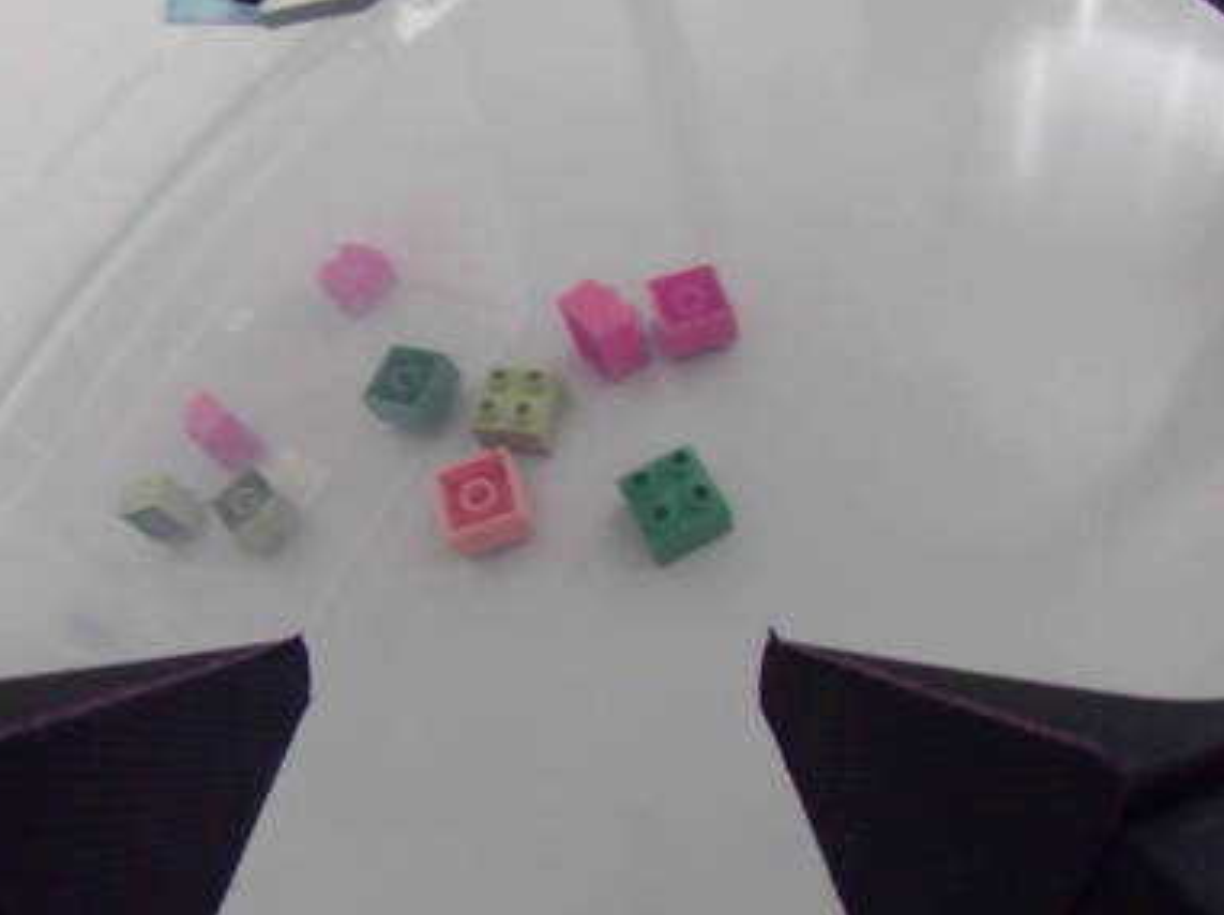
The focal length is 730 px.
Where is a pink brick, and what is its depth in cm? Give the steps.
Position in the image: (602, 319)
Opposite edges: (568, 292), (641, 364)
Apparent size = √((641 - 568)² + (364 - 292)²) = 103 px
Real size ≈ 4.4 cm
Distance = focal length · real size / apparent size = 730 · 4.4 / 103 = 31.2 cm
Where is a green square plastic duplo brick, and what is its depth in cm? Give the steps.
Position in the image: (679, 508)
Opposite edges: (655, 460), (696, 543)
Apparent size = √((696 - 655)² + (543 - 460)²) = 93 px
Real size ≈ 3.4 cm
Distance = focal length · real size / apparent size = 730 · 3.4 / 93 = 26.7 cm
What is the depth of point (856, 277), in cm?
30.2
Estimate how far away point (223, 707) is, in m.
0.079
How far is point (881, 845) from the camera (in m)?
0.067
